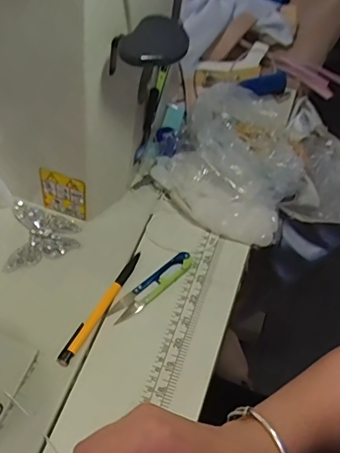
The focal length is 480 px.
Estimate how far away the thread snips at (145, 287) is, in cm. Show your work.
Opposite edges: (109, 315), (189, 253)
Real size parallel to the image plane ≈ 10.3 cm
Size in pixels = √((189 - 109)² + (315 - 253)²) = 101 px
Depth = focal length · real size / size in pixels = 480 · 10.3 / 101 = 49.0 cm
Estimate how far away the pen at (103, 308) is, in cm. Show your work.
Opposite edges: (140, 253), (60, 364)
Real size parallel to the image plane ≈ 13.3 cm
Size in pixels = √((140 - 60)² + (364 - 253)²) = 137 px
Depth = focal length · real size / size in pixels = 480 · 13.3 / 137 = 46.6 cm
